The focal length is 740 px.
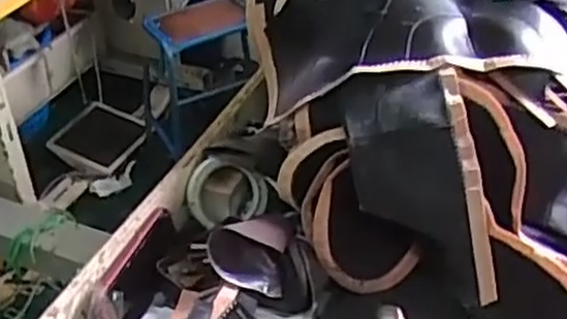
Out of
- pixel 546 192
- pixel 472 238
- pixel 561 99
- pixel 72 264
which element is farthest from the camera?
pixel 72 264

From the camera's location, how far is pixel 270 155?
93.4 cm

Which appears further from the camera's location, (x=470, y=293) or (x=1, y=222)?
(x=1, y=222)

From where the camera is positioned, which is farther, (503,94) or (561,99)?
(561,99)

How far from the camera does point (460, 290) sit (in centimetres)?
80.8

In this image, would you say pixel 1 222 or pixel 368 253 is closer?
pixel 368 253

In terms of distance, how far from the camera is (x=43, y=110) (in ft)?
6.998

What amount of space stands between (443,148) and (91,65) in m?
1.692

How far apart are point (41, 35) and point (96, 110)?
0.908 feet

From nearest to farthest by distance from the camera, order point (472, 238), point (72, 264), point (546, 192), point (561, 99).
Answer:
point (472, 238), point (546, 192), point (561, 99), point (72, 264)

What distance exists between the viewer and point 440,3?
0.900 m

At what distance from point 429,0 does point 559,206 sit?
0.906 ft

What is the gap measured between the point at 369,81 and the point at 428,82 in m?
0.063

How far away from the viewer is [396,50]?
838 mm

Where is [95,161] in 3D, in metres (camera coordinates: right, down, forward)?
(-0.546, 0.006, 2.118)

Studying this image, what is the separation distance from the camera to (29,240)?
159.1cm

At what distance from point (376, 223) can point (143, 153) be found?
146.0 centimetres

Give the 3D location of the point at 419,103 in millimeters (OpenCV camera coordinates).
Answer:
(142, -59, 802)

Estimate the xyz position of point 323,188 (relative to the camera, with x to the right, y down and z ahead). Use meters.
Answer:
(0.042, 0.030, 0.796)

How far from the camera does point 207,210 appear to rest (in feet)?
3.038

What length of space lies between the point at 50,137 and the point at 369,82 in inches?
58.69

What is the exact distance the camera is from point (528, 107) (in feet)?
2.777

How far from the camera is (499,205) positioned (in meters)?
0.801
